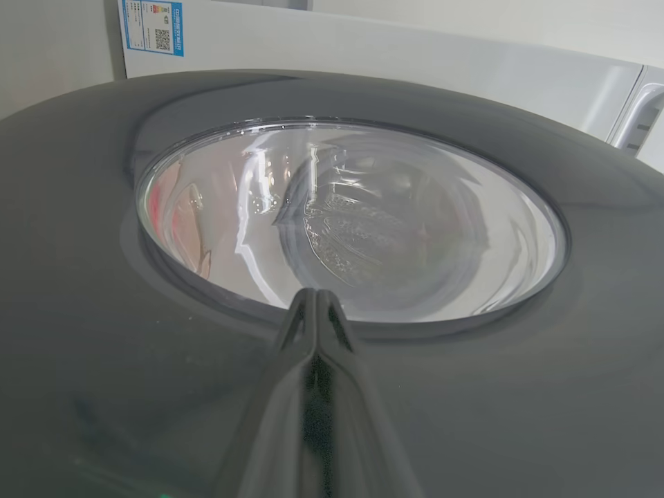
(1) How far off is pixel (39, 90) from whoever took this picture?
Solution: Its depth is about 14.7 inches.
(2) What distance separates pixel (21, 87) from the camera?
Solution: 13.9 inches or so.
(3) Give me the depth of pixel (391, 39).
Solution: Maybe 12.9 inches.
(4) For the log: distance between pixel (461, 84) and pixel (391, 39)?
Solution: The distance is about 3.2 inches.
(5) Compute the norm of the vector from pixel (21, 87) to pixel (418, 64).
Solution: Roughly 17.3 inches in a straight line.
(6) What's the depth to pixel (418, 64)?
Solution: Somewhere near 12.9 inches.
